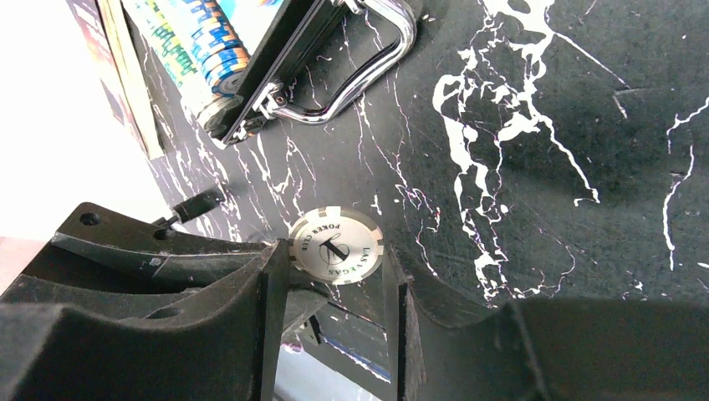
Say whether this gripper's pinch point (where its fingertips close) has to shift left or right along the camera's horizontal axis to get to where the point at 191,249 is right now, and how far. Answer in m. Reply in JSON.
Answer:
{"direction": "left", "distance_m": 0.067}

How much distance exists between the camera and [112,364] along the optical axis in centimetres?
4.1

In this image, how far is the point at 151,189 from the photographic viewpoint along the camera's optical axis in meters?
0.652

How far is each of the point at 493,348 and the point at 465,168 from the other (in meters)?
0.167

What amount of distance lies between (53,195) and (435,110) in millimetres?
624

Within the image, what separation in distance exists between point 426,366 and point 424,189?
0.171 meters

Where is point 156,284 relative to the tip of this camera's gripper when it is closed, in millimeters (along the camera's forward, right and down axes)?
(20, -86, 20)

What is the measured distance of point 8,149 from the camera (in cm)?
50.8

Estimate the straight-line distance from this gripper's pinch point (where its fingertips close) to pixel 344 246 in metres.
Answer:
0.004

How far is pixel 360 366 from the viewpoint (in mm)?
395

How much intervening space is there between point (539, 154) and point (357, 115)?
0.110 meters

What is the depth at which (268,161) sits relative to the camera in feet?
1.077

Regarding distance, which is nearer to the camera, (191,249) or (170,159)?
(191,249)

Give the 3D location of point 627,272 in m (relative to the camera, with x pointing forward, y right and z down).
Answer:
(0.162, 0.123, 0.031)

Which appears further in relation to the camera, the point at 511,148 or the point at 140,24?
the point at 140,24

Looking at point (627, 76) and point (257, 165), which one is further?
point (257, 165)

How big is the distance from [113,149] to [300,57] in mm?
538

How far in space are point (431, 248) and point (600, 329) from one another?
0.690 ft

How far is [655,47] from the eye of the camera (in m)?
0.121

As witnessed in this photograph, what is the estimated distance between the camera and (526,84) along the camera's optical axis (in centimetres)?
15.4

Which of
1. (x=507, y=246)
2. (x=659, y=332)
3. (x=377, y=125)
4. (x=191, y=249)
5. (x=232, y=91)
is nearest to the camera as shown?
(x=659, y=332)

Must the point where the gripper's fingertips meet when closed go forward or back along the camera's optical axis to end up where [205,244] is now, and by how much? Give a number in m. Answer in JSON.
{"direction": "forward", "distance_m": 0.019}

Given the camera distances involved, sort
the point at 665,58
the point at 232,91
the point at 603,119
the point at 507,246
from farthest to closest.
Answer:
the point at 232,91, the point at 507,246, the point at 603,119, the point at 665,58

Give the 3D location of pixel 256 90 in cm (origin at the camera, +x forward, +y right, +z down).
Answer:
(23.0, -6.3, -7.2)

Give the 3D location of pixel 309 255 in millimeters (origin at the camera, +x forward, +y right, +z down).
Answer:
(149, -19, 21)

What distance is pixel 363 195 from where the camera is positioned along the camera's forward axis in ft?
0.855

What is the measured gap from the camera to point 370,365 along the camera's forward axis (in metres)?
0.383
